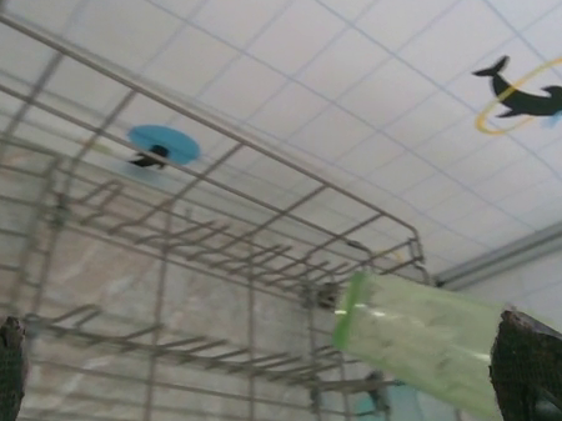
the dish rack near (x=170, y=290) left or right of hand = left
the dish rack approach depth from fingertips (cm) = 32.8
